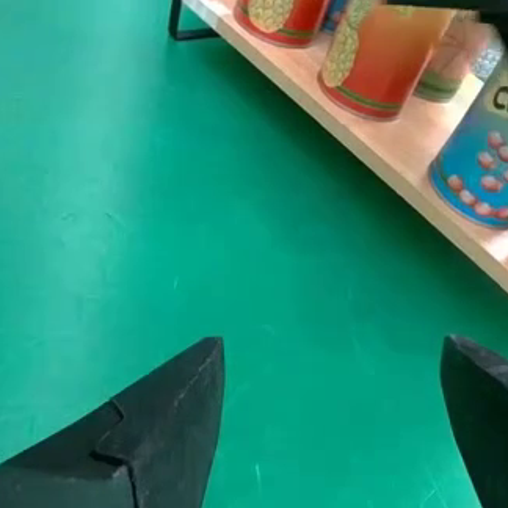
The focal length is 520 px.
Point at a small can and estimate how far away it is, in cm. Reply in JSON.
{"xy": [290, 29], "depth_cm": 36.2}
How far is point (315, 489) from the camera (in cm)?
22.5
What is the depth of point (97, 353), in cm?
23.2
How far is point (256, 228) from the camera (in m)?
0.311
